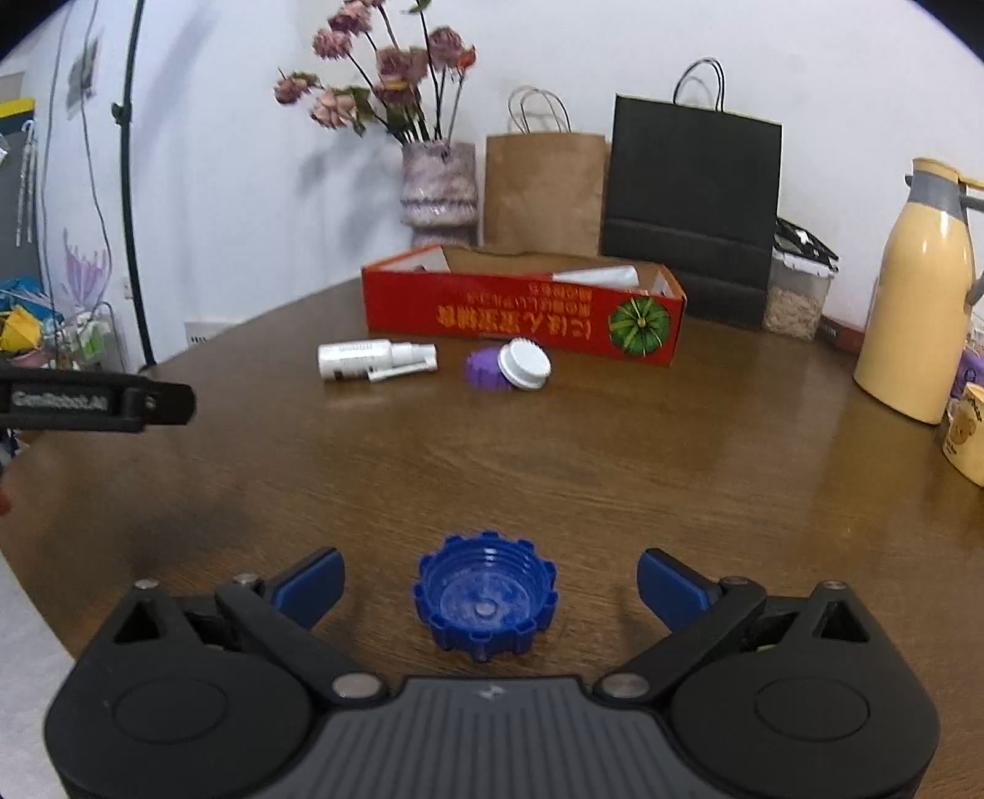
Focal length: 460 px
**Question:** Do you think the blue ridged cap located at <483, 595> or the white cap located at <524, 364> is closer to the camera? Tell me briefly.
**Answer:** The blue ridged cap sits closer.

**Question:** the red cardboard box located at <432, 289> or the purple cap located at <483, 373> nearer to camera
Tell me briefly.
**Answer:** The purple cap is nearer the lens.

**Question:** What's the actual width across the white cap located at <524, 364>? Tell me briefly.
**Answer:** Something like 4.1 cm.

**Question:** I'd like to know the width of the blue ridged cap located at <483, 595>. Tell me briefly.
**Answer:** 4.7 cm or so.

